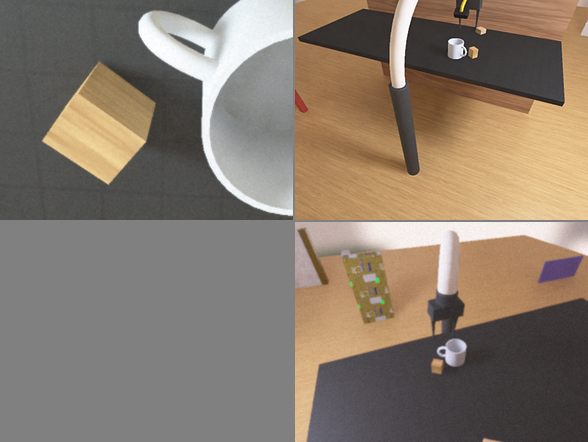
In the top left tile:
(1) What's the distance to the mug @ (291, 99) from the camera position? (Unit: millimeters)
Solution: Maybe 254 millimeters.
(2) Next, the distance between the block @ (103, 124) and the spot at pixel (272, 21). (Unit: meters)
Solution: It comes to 0.096 meters.
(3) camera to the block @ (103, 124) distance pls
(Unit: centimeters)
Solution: The camera is 22.6 centimeters from the block @ (103, 124).
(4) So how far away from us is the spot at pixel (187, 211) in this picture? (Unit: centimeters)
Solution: Its depth is about 30.0 centimeters.
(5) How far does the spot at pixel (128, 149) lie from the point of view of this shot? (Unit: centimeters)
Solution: I'd say 23.0 centimeters.
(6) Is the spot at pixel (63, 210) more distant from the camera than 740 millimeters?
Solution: no
